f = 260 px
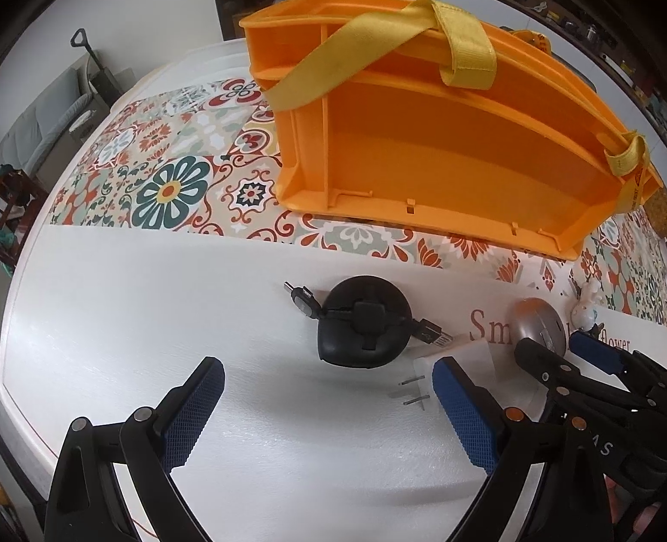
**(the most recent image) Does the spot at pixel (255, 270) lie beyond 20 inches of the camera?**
No.

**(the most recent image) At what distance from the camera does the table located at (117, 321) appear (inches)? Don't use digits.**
Six inches.

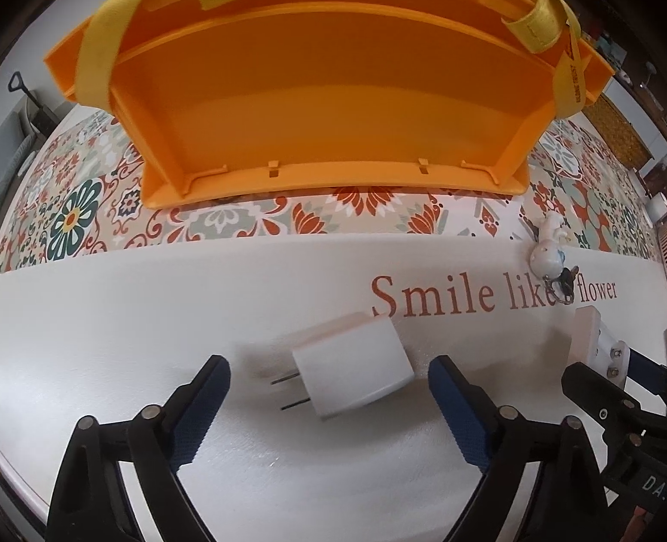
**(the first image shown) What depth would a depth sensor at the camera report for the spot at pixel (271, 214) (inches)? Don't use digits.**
Eight inches.

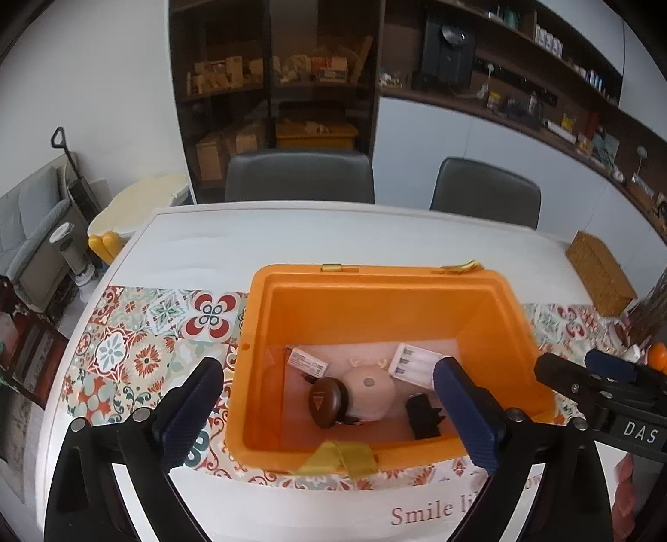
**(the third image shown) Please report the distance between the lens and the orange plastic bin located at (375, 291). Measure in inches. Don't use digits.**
Eleven inches.

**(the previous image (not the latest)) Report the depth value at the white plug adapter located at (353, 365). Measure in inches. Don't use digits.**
Four inches.

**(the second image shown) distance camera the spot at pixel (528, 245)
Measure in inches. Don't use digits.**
Six inches.

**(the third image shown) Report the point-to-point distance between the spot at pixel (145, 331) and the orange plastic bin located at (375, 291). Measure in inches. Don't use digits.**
Fifteen inches.

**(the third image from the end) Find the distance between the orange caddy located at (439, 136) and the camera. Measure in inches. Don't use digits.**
Five inches.

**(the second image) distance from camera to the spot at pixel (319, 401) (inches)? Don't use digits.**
Four inches.

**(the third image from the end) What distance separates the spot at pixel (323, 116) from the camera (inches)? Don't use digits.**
Four inches.

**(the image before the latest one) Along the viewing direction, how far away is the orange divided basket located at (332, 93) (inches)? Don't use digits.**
Four inches.

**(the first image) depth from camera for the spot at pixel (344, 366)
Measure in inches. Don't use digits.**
Six inches.

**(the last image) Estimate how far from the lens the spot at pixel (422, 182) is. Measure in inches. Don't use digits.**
Forty-one inches.

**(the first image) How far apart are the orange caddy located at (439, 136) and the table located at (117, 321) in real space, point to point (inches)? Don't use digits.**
Eleven inches.

